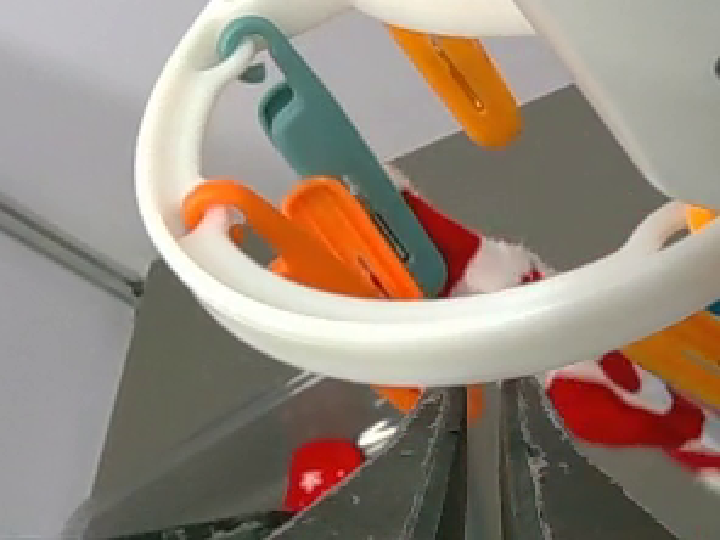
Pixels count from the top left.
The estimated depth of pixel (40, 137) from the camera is 1.057 meters.
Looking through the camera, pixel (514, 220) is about 0.879 meters away.
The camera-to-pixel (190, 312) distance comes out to 1.163 meters.
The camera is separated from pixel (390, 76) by 0.935 meters.
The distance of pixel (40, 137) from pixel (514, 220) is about 0.516 meters.
